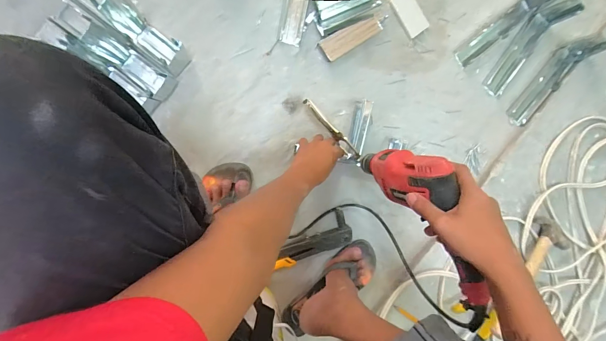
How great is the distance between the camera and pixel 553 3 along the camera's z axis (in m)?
0.67

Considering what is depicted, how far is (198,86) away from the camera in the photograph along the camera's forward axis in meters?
0.60

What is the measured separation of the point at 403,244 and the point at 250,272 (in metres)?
0.53

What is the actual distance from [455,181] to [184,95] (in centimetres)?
51.1

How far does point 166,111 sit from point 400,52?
0.52 meters

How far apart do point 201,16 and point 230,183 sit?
346 mm

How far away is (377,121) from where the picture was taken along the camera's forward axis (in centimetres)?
68.8

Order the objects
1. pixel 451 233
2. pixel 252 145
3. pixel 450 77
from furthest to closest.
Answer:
pixel 450 77, pixel 252 145, pixel 451 233

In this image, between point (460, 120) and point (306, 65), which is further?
point (460, 120)

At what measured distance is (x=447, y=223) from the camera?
0.35m

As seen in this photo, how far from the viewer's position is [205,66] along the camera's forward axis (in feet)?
1.98

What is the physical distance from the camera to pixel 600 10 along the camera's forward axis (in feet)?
2.40

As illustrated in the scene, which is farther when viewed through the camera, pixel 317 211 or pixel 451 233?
pixel 317 211

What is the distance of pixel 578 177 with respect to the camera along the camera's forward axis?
73.6cm

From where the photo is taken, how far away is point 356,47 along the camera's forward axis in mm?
649

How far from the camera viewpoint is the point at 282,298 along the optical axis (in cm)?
68.4

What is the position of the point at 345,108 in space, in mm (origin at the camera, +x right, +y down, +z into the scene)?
(95, -140, 668)

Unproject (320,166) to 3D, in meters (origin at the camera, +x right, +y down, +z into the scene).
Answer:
(0.028, -0.007, 0.493)

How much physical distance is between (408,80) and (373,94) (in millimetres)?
91

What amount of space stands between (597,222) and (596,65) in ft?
1.31

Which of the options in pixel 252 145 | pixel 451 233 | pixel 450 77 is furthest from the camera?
pixel 450 77

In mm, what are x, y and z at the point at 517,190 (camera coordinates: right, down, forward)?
(516, 47, 712)
